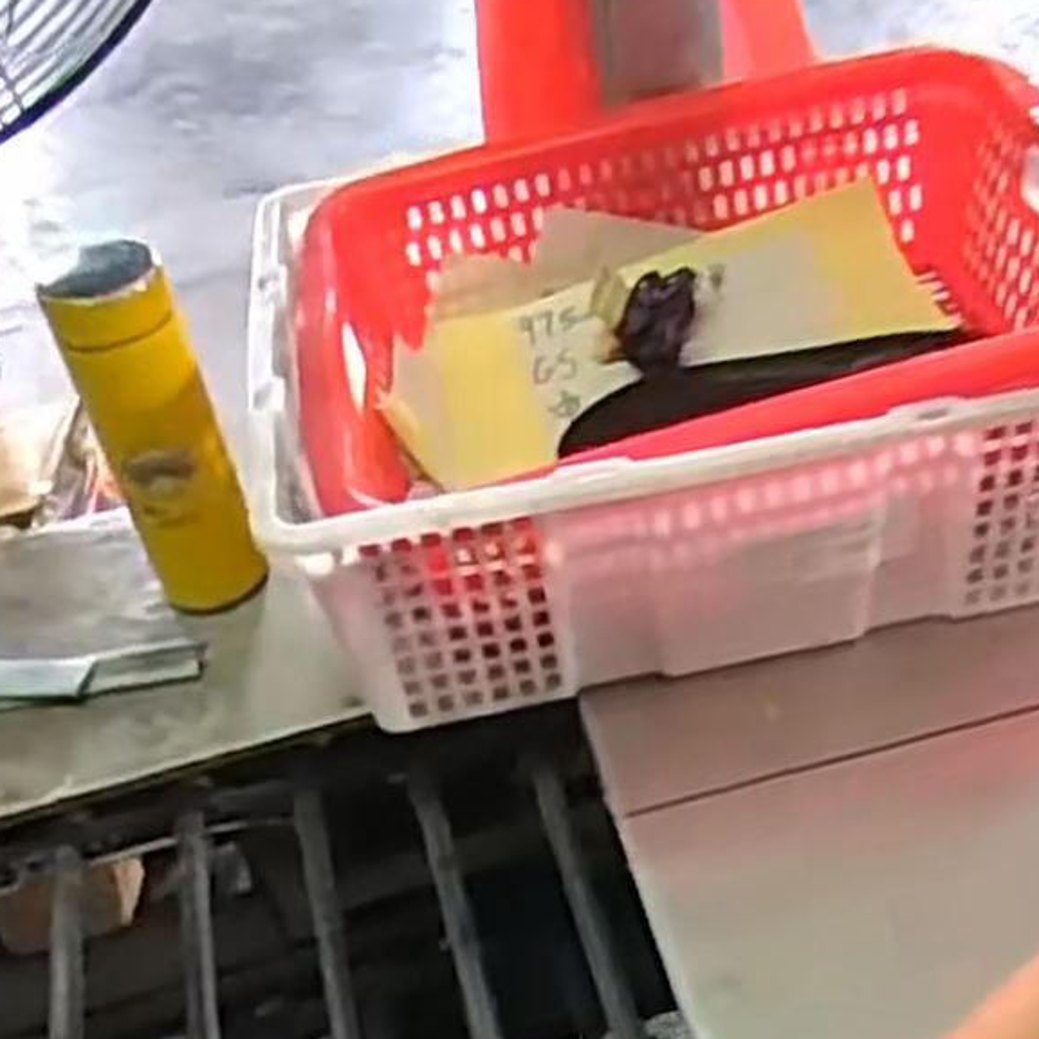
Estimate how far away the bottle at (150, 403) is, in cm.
78.8
